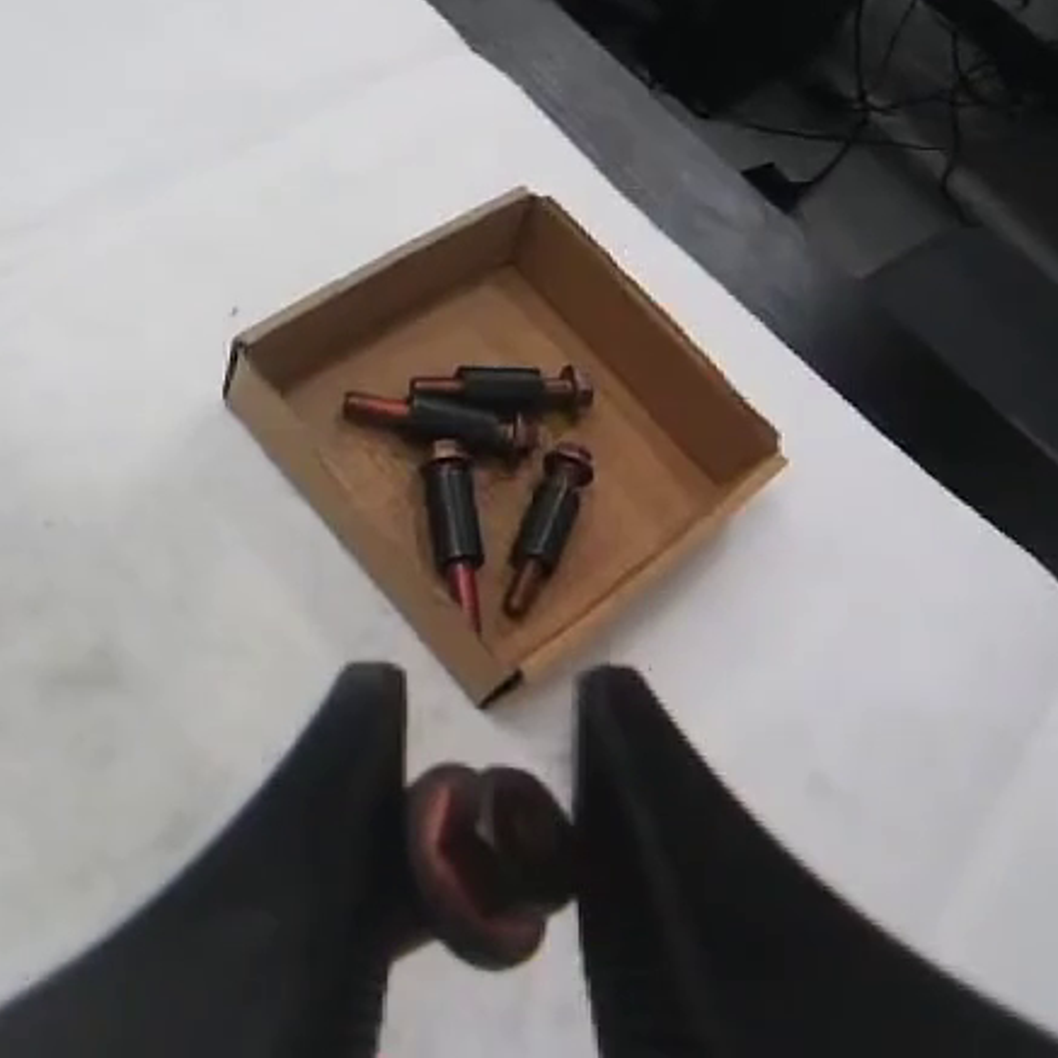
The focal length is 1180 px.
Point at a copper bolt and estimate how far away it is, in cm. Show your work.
Position in the image: (483, 865)
Edges: (407, 866), (577, 866)
Apparent span = 577 - 407 = 170 px
Actual span: about 1.5 cm
Depth = focal length * actual span / apparent span = 1180 * 1.5 / 170 = 10.4 cm
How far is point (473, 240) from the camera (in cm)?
48.6
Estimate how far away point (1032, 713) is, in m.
0.492
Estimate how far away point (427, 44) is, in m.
0.580
